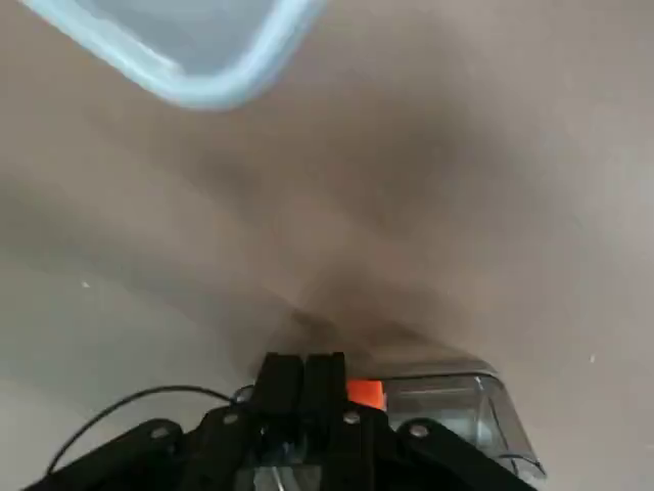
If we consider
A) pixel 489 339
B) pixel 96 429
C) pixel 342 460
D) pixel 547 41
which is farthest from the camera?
pixel 96 429

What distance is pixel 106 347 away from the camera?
18.8 cm

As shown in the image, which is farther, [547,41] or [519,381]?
[519,381]

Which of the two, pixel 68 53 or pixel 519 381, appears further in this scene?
pixel 519 381

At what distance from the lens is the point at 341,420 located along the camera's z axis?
0.10 m

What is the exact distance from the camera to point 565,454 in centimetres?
21.4

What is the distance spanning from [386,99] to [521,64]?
4.0 centimetres

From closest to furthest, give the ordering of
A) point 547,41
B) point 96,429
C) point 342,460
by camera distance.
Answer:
point 342,460 → point 547,41 → point 96,429

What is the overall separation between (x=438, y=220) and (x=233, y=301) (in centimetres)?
9.1

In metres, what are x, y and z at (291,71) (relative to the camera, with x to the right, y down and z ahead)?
(-0.012, -0.055, 0.120)

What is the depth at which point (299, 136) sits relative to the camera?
131 mm

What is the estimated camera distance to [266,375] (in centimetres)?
12.7

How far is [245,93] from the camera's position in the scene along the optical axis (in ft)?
0.40

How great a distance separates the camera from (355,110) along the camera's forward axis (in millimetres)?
126

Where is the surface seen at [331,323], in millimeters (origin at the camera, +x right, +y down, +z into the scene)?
(1, 32, 173)

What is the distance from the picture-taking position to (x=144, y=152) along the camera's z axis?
0.448 ft

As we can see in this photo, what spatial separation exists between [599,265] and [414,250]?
71mm

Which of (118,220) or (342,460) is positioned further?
(118,220)

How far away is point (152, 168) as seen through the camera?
14.0 cm

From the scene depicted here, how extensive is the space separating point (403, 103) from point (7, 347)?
215 millimetres

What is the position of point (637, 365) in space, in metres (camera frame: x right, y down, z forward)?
(0.138, 0.052, 0.177)

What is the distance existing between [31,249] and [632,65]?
0.22 meters

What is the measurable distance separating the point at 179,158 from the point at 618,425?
24.0 cm
